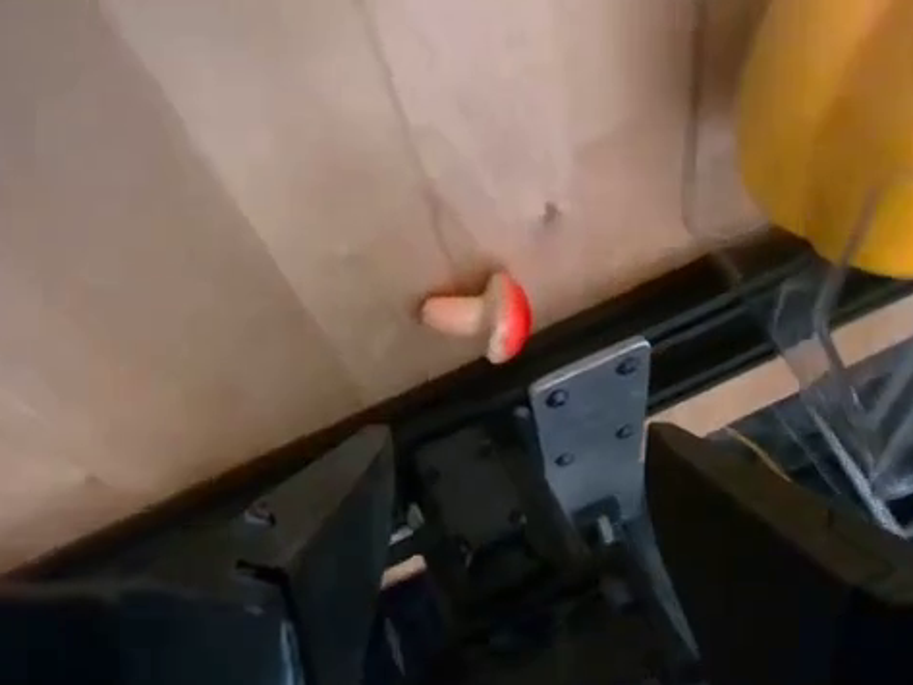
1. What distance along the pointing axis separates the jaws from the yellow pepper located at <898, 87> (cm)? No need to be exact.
Estimated 6 cm.
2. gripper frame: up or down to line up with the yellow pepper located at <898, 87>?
You'd move up.
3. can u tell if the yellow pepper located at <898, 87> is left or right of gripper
I'd say right.
